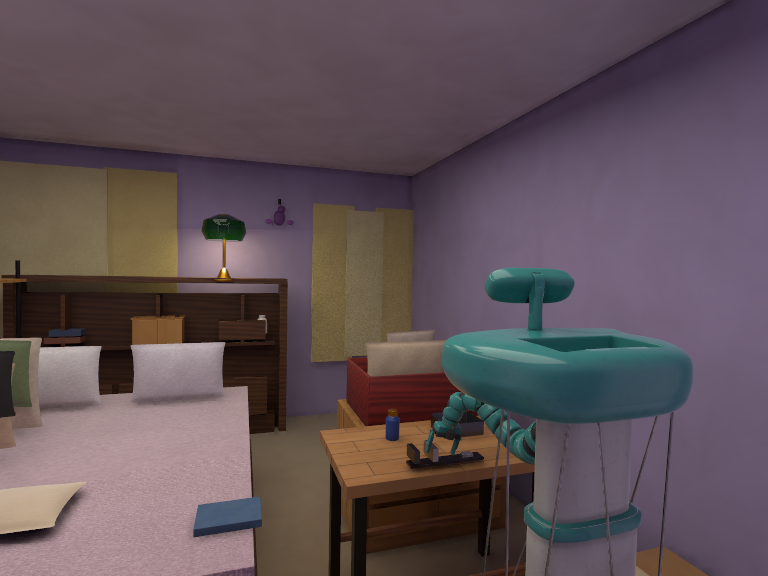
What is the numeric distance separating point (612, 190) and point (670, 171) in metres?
0.326

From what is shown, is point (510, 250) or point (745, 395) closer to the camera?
point (745, 395)

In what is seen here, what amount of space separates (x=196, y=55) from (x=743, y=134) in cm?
253.3

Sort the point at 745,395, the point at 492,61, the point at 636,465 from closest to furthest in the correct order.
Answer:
the point at 745,395 < the point at 636,465 < the point at 492,61

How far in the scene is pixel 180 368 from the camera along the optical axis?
284.5 cm

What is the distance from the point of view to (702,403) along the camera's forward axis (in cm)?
182.8

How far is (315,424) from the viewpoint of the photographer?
14.642 feet

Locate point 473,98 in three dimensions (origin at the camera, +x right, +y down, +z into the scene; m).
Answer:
(0.570, -1.207, 2.755)

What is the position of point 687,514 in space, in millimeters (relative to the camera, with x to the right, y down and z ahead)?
(1323, 987, 1885)

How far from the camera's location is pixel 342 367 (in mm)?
4840

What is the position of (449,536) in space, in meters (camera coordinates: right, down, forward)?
(0.392, 1.486, 2.587)

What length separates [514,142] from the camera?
311.2 centimetres

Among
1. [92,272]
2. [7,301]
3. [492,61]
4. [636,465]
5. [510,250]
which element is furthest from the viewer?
[92,272]

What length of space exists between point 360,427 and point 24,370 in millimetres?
1726

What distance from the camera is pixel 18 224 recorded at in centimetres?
379.1

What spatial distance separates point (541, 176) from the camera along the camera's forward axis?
2.827 metres

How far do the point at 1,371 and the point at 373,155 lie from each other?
3217 mm

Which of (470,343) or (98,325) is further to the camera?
(98,325)

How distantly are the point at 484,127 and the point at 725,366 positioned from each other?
7.447 feet

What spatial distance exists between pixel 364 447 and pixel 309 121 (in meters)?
2.385

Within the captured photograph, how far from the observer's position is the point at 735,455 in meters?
1.704

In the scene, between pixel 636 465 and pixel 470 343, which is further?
pixel 636 465

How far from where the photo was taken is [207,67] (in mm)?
2403
